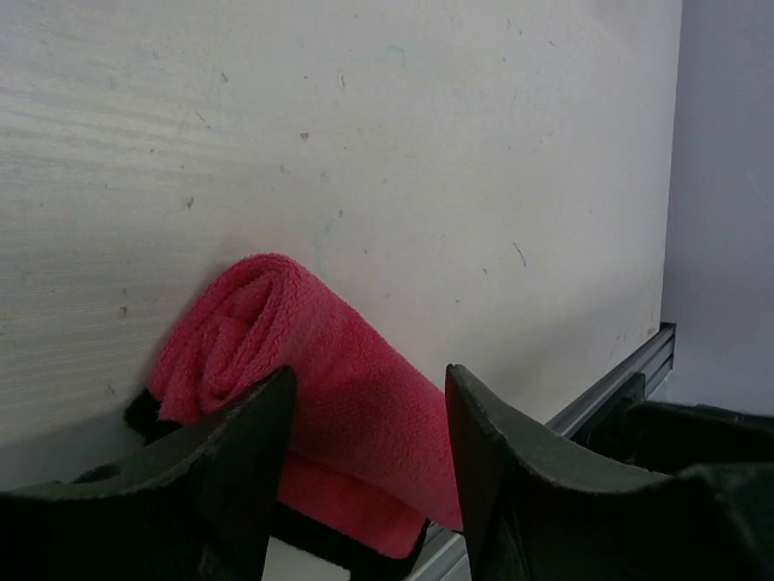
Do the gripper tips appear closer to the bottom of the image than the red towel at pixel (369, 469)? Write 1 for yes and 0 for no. 0
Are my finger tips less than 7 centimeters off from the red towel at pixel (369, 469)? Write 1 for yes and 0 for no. 1
